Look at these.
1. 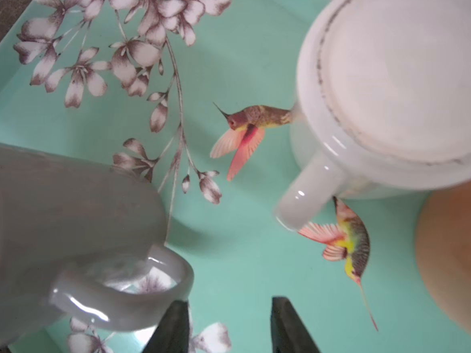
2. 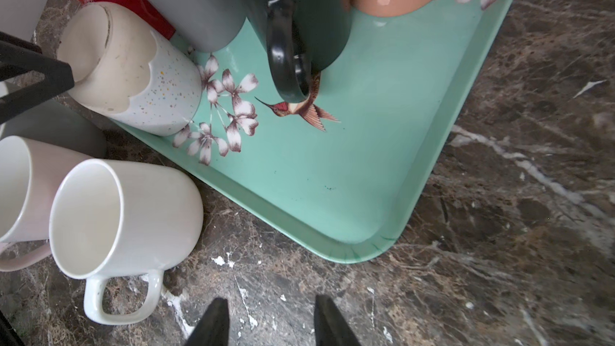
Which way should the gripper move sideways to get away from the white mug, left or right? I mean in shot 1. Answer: left
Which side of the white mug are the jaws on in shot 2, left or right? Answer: right
